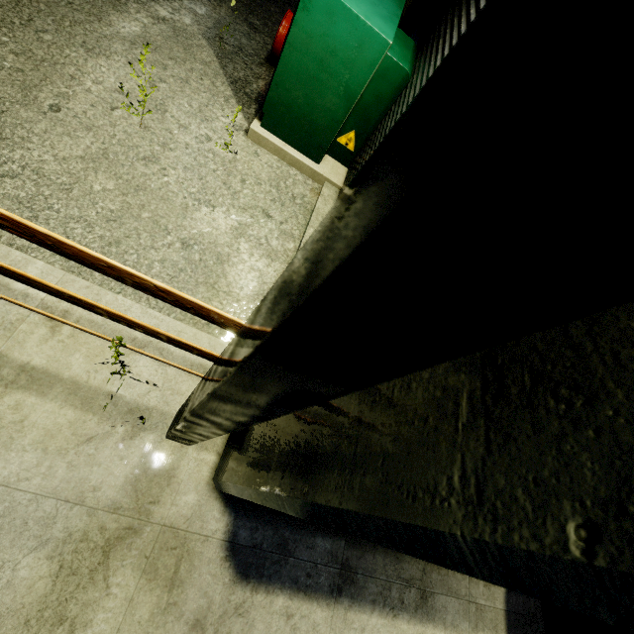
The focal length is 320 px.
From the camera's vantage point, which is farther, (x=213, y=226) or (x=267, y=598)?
(x=213, y=226)

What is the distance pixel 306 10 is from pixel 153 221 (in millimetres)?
2257

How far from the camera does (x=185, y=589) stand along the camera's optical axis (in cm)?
188

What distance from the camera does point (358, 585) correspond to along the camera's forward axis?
2.32 m

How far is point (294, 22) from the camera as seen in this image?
2822mm

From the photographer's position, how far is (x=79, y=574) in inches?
67.2

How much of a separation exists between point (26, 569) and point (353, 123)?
451 centimetres

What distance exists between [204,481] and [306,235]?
98.1 inches

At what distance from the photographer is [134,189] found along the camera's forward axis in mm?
2840

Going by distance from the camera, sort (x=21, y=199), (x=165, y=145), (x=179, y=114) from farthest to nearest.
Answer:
(x=179, y=114)
(x=165, y=145)
(x=21, y=199)

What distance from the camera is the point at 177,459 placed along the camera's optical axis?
6.90 ft

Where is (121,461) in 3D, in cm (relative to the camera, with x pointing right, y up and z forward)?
(-121, -89, 197)

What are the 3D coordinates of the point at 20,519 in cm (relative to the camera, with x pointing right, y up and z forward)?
(-157, -107, 168)

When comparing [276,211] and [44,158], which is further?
[276,211]

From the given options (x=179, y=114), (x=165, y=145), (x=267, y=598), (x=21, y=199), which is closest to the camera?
(x=267, y=598)

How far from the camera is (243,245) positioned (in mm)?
3150

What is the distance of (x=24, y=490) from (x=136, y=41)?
4405mm

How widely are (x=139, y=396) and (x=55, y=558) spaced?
2.93ft

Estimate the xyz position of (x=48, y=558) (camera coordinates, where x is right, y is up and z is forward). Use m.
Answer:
(-1.42, -1.27, 1.67)

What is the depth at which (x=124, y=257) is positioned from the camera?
2580 millimetres

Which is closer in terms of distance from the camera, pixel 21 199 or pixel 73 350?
pixel 73 350

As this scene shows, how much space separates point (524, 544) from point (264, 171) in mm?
3904

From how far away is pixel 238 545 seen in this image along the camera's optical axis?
6.82 feet
